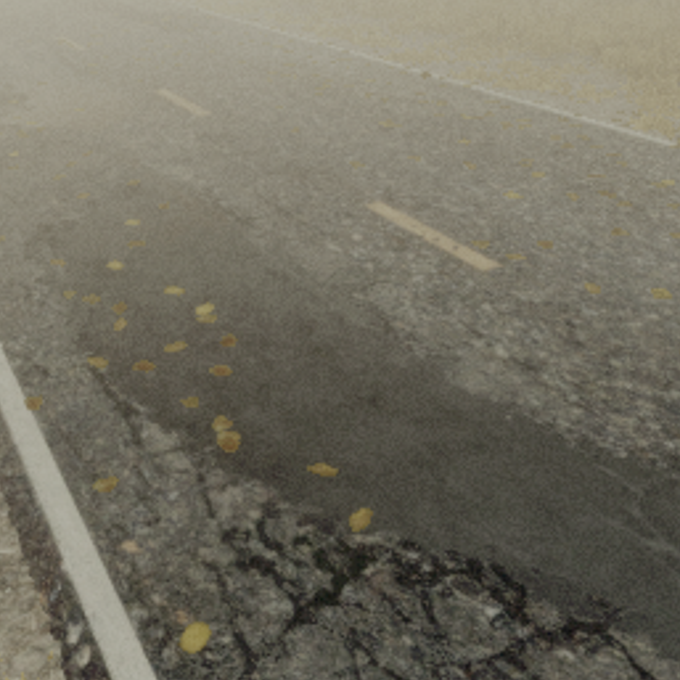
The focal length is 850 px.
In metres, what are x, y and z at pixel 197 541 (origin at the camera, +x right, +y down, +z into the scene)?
(-0.74, 0.98, 4.33)

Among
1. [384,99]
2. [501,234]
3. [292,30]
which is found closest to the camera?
[501,234]

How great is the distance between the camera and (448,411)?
17.1 ft

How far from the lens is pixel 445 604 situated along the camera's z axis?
4086 millimetres

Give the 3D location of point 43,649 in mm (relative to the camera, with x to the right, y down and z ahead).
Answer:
(-1371, 1405, 3892)

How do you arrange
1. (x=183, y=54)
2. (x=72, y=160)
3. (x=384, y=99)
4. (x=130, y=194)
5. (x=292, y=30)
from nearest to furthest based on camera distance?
1. (x=130, y=194)
2. (x=72, y=160)
3. (x=384, y=99)
4. (x=183, y=54)
5. (x=292, y=30)

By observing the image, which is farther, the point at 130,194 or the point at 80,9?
the point at 80,9

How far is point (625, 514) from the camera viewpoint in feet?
15.1

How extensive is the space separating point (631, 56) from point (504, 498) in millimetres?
9420

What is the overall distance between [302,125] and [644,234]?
4.06m

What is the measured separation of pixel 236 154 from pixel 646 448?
5.37 m

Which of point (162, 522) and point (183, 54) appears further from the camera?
point (183, 54)

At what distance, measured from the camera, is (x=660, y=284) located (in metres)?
6.60

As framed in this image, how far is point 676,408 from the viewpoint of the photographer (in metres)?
5.32

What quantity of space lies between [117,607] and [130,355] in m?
2.06

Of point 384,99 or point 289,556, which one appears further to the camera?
point 384,99

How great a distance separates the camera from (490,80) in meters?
12.2

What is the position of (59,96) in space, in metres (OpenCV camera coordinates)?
(-3.95, -3.45, 11.17)

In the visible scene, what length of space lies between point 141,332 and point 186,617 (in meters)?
2.46

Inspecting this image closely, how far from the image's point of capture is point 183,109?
34.2 ft

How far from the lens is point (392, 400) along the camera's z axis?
17.4 feet

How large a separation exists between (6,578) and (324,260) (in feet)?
11.6

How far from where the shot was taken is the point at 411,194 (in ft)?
26.3
